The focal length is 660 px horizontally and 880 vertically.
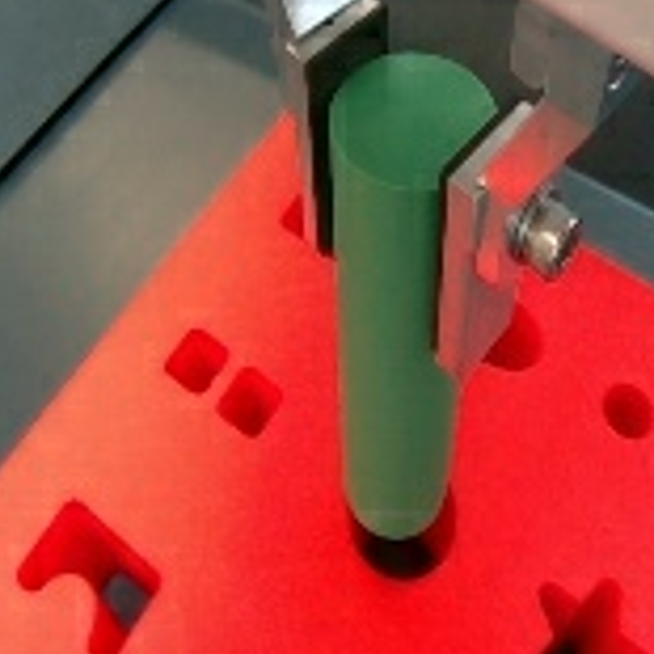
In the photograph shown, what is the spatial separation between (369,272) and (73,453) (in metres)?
0.14

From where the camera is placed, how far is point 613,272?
25.5 centimetres

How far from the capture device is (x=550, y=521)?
20.9 cm

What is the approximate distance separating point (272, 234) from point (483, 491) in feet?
0.38

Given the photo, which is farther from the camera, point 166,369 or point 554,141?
point 166,369

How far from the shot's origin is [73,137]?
36.4cm

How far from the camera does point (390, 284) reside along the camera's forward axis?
0.13 metres

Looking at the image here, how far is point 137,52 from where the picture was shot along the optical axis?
1.296 feet

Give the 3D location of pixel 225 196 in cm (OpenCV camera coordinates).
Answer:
(-4.1, -4.0, 28.1)

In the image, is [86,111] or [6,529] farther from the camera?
[86,111]

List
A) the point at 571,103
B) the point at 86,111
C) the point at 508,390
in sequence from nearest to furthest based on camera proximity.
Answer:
the point at 571,103 < the point at 508,390 < the point at 86,111

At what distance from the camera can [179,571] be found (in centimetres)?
20.6

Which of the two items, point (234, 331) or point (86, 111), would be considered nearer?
point (234, 331)

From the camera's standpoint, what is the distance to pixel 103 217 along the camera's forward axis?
0.34 meters

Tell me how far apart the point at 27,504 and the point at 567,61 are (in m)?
0.20

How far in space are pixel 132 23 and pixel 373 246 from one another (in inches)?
12.64

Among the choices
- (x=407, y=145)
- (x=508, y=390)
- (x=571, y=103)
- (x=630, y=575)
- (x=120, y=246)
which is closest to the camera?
(x=571, y=103)

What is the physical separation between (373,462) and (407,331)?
0.134 feet

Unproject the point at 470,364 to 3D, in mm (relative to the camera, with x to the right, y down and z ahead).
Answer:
(29, 6, 132)

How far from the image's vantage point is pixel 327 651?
7.58 inches

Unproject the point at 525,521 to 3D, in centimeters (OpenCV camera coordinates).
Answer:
(6.5, 4.8, 20.9)

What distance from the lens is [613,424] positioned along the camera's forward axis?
0.24 metres

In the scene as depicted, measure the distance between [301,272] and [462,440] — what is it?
0.266ft
